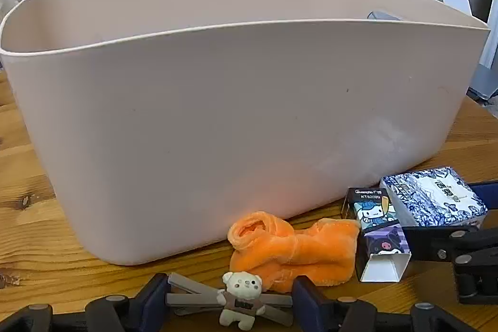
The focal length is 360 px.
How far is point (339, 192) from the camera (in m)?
0.191
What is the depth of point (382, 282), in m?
0.171
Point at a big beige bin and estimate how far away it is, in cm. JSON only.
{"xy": [232, 107], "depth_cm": 12.1}
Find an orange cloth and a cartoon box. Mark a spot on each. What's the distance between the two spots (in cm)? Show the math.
Orange cloth: pixel (293, 252), depth ≈ 15.9 cm
Cartoon box: pixel (376, 236), depth ≈ 16.4 cm
Gap across the image ≈ 4.4 cm
Depth gap = 16.4 - 15.9 = 0.5 cm
Straight-line distance = √(gap across the image² + depth gap²) = √(4.4² + 0.5²) = 4.4 cm
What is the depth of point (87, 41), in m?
0.251
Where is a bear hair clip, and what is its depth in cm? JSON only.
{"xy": [238, 303], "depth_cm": 14.5}
